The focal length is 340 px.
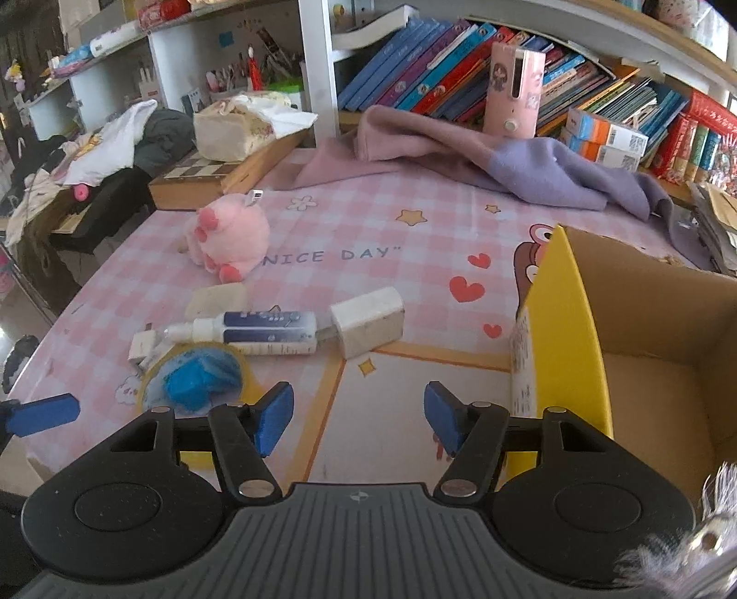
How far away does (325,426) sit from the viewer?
8.99 inches

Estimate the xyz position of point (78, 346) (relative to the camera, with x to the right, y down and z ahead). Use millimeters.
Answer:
(-305, 43, 283)

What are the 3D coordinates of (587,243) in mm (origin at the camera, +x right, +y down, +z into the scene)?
(146, -41, 181)

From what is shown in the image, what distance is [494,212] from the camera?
1.287 feet

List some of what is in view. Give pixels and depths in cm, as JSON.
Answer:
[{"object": "spray bottle", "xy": [258, 328], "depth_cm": 24.0}, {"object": "white charger block", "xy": [369, 320], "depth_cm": 24.2}, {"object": "counter", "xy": [392, 221], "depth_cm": 38.3}, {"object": "yellow cardboard box", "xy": [571, 332], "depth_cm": 14.7}]

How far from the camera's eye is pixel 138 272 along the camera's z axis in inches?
13.99

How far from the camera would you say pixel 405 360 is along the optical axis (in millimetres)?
262

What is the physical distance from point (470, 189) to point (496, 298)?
0.20 metres

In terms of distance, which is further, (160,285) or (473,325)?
(160,285)

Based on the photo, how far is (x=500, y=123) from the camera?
0.43 m

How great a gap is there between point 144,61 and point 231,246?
3.257 ft

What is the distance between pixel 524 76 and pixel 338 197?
12.55 inches

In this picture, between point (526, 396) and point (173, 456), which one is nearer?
point (173, 456)

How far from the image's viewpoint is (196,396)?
22.5 cm

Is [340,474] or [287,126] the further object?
[287,126]

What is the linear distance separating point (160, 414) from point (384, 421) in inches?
6.84

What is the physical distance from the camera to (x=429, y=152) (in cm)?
42.8

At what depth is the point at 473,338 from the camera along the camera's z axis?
271 mm
